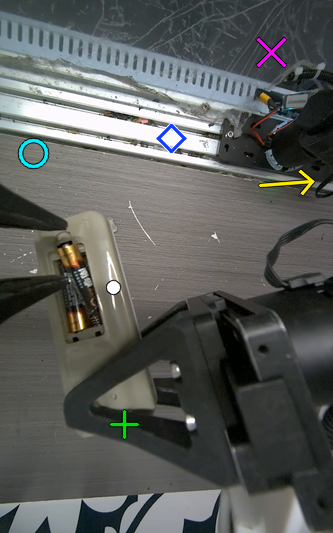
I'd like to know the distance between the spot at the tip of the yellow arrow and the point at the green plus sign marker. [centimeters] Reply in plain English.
Straight line: 40.2 cm.
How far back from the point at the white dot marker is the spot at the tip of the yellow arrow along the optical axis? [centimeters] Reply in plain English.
It's 20.9 cm deeper.
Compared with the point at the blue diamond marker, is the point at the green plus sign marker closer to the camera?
yes
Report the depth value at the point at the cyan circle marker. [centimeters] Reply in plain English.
I'd estimate 26.2 cm.
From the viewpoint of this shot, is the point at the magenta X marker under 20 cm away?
no
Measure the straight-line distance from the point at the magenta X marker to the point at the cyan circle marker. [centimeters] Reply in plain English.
The distance is about 34.8 cm.
